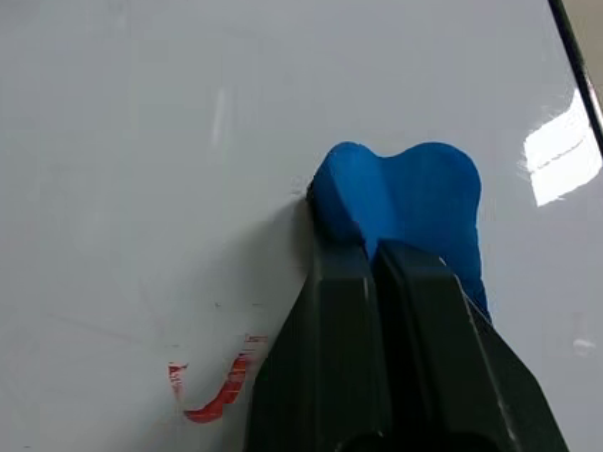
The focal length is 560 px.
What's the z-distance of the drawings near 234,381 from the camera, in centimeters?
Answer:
roughly 9.9 centimeters
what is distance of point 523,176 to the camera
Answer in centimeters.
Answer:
roughly 12.7 centimeters
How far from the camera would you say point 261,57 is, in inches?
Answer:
roughly 5.0 inches
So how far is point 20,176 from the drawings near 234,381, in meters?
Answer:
roughly 0.056 meters
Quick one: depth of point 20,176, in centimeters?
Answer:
roughly 10.7 centimeters
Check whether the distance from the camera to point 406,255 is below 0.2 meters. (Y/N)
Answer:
Y
